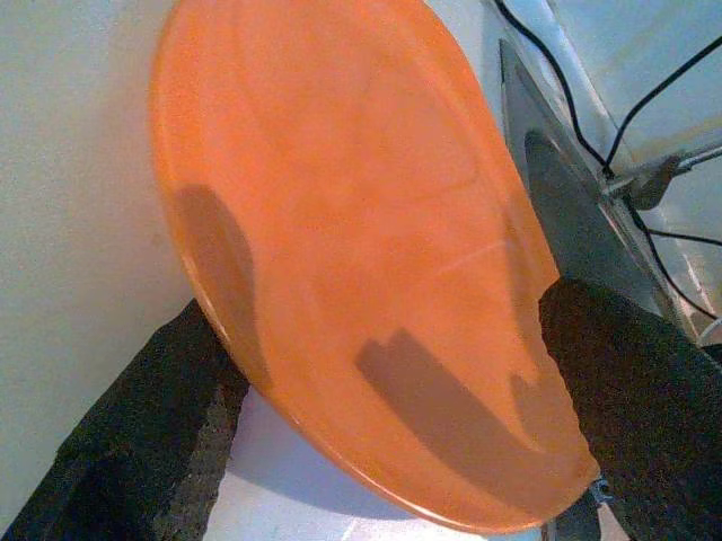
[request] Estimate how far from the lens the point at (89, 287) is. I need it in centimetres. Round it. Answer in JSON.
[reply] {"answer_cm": 9}
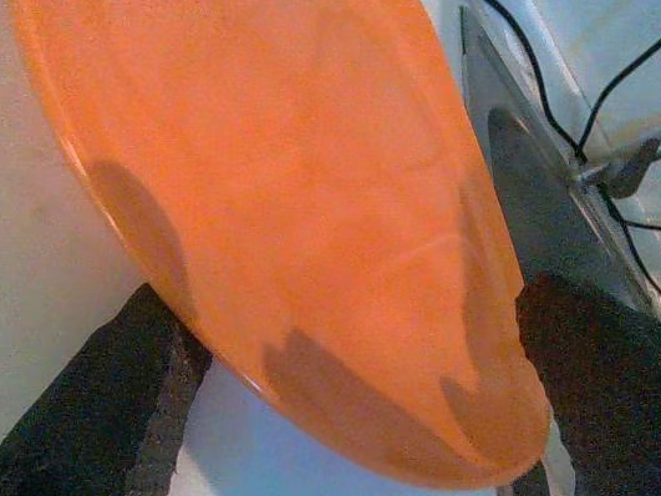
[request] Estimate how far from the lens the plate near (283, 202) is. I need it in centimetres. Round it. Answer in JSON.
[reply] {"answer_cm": 13}
